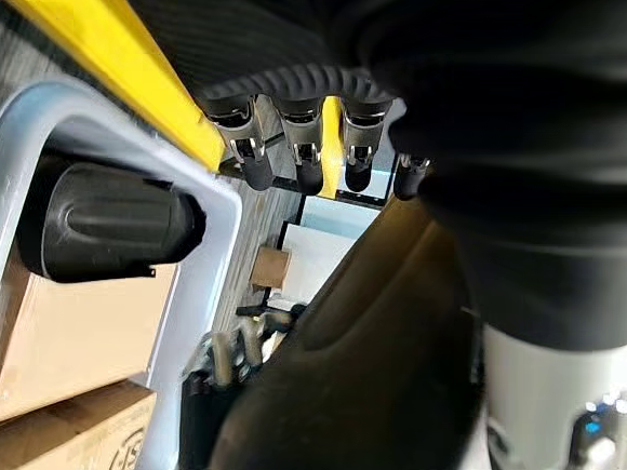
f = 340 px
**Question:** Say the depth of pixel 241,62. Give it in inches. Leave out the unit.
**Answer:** 3.3

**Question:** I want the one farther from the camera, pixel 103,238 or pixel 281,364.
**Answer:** pixel 103,238

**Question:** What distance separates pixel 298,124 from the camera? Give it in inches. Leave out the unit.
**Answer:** 6.3

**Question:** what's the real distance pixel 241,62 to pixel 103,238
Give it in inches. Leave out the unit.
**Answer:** 18.9

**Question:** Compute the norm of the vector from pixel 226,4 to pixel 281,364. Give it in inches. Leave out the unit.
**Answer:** 3.7

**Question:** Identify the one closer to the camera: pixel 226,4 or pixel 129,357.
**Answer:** pixel 226,4

